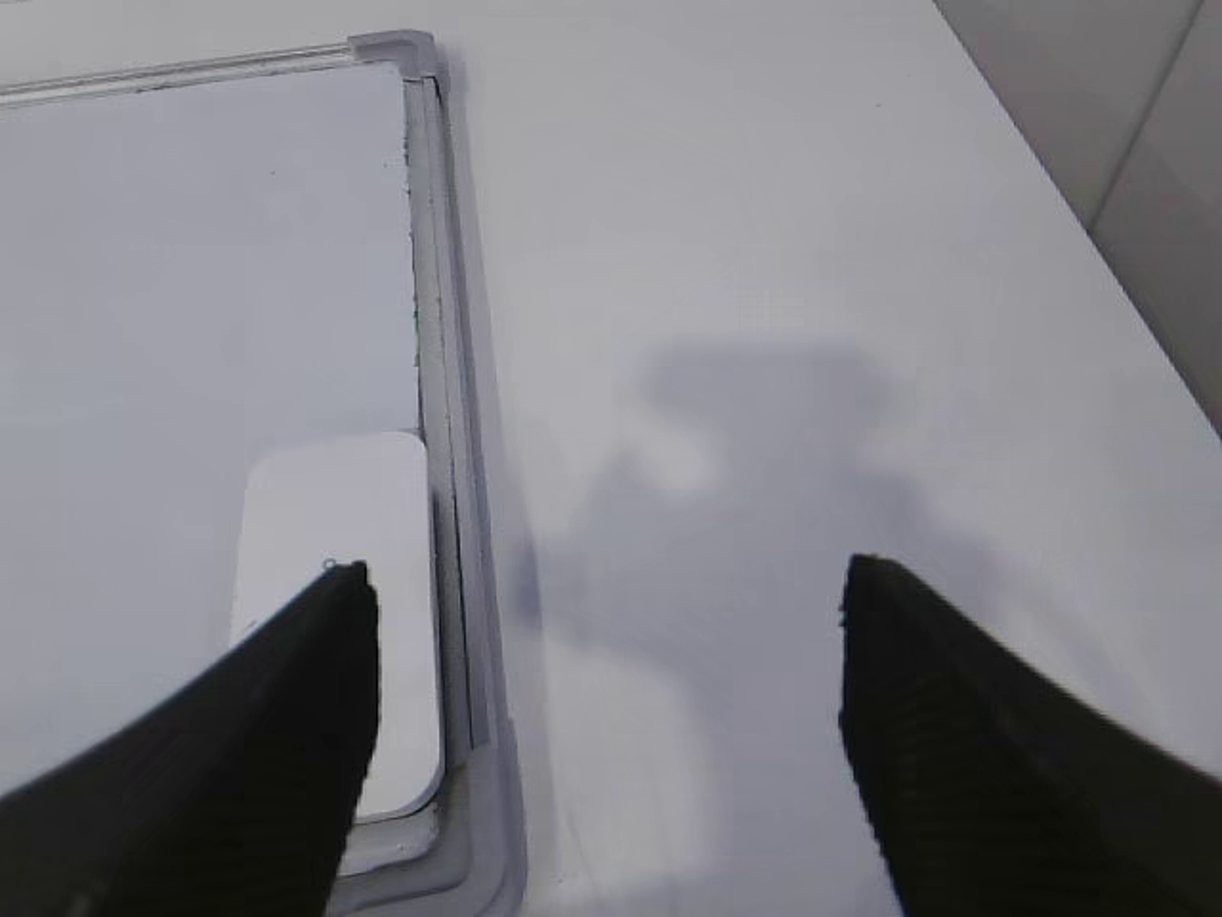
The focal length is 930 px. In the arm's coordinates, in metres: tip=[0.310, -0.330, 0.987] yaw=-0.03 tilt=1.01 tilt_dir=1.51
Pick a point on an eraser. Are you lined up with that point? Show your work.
Eraser: at (394, 526)
Where the gripper would land, going straight down: (568, 864)
Gap right in the image ≈ -0.059 m
Gap up in the image ≈ 0.096 m
Image right, in the arm's axes = (cos(yaw), sin(yaw)) = (cos(-0.03), sin(-0.03)) = (1.000, -0.030)
Image up, in the arm's axes = (-sin(yaw), cos(yaw)) = (0.030, 1.000)
Move = gap right × image right + gap up × image up = -0.059 × (1.000, -0.030) + 0.096 × (0.030, 1.000) = (-0.056, 0.098) m
Goal = tip + move = (0.310, -0.330) + (-0.056, 0.098) = (0.254, -0.232) m
Length of the move = √((-0.056)² + 0.098²) = 0.113 m
Lined up (within 0.02 m)? 0.113 ≥ 0.02, so no
